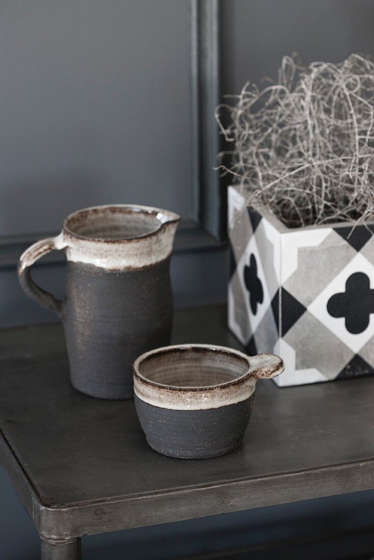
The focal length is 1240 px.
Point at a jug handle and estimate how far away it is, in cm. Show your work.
Location: (28, 279)
Edges: (37, 241), (42, 306)
Size in the image = √((42 - 37)² + (306 - 241)²) = 65 px
Real size ≈ 6.0 cm
Distance from the camera = focal length × real size / size in the image = 1240 × 6.0 / 65 = 114.5 cm
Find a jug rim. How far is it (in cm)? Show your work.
Location: (124, 209)
Edges: (62, 224), (180, 217)
Size in the image = √((180 - 62)² + (224 - 217)²) = 118 px
Real size ≈ 11.2 cm
Distance from the camera = focal length × real size / size in the image = 1240 × 11.2 / 118 = 117.7 cm
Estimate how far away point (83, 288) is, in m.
1.123
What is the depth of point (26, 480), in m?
1.015
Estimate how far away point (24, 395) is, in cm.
115.6
